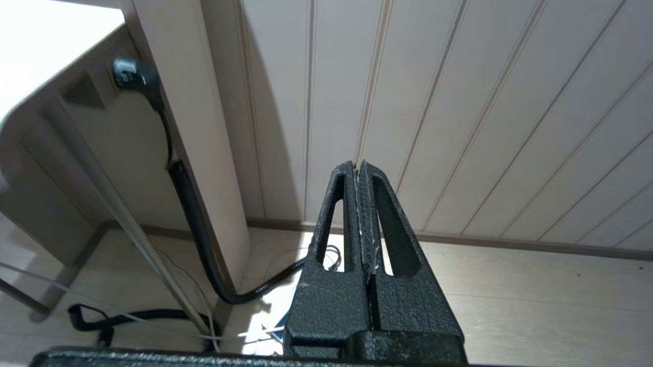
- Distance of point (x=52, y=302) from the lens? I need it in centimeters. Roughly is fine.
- It's 85 centimeters away.
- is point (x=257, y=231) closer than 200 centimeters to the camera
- yes
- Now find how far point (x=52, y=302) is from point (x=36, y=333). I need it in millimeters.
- That's roughly 74 millimeters.
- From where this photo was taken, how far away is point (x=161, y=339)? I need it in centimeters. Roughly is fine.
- Around 81 centimeters.
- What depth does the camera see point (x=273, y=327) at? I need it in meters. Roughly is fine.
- Depth: 0.82 meters.
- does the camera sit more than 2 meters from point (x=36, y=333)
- no
